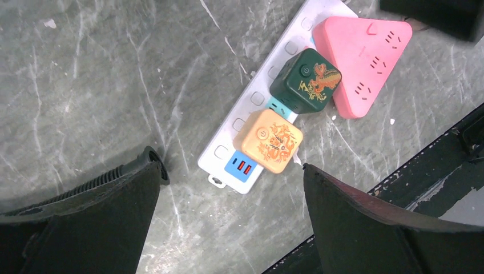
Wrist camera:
How far must the jaws travel forward to reach the level of the white power strip at <219, 154>? (Unit: inches) Format: JSON
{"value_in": 4.0}
How far do the arm's fingertips sit from the dark green plug at <308, 79>? (Unit: inches) Format: JSON
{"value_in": 6.7}
How far do I shift left or right to line up with the white power strip at <219, 154>? (Unit: inches) Format: JSON Positive means left.
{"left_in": 0.9}
